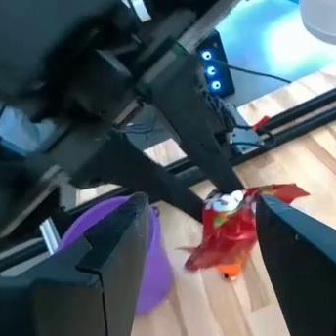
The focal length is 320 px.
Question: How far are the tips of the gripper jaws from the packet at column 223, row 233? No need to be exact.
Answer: The gap is 1 in.

